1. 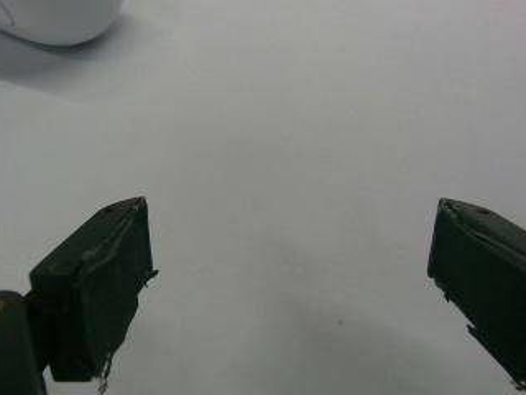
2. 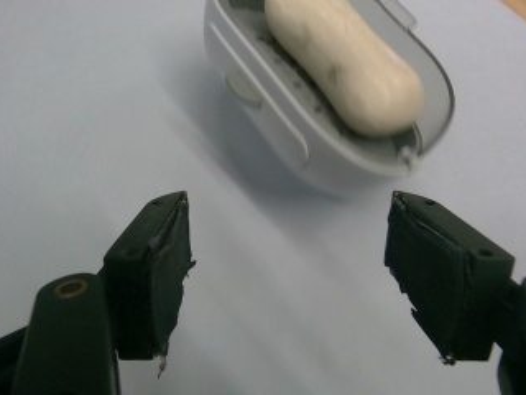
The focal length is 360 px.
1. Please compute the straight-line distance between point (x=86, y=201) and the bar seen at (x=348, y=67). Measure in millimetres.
137 mm
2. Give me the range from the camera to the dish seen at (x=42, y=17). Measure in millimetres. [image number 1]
191 mm
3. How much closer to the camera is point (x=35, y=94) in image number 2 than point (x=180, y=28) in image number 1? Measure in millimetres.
53 mm
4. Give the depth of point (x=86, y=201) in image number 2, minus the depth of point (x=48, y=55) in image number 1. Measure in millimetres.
-46 mm
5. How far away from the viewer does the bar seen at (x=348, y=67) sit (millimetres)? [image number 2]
133 mm
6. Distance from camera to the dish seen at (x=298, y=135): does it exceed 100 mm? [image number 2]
yes
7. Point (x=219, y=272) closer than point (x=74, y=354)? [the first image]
no
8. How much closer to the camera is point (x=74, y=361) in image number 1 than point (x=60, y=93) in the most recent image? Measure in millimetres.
131 mm
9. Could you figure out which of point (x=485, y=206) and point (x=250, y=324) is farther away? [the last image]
point (x=485, y=206)
